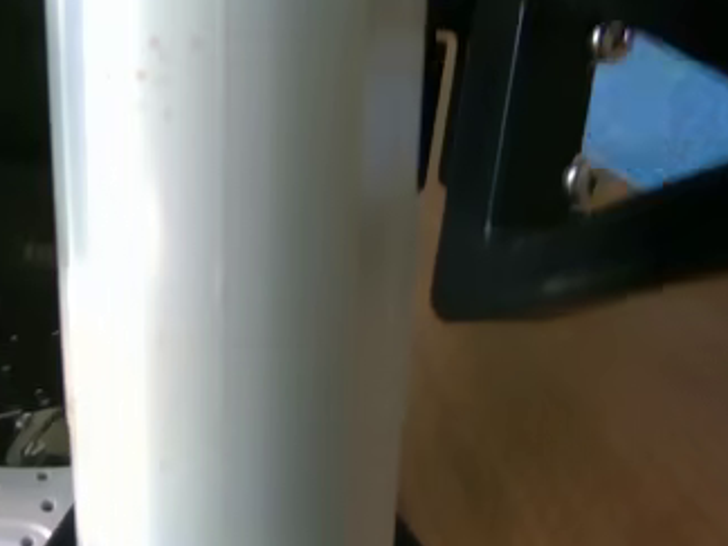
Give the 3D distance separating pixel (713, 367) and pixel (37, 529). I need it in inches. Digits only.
12
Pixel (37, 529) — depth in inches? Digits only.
12
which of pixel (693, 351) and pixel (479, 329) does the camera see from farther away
pixel (479, 329)
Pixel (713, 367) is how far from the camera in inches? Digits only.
15
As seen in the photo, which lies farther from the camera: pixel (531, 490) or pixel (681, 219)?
pixel (531, 490)
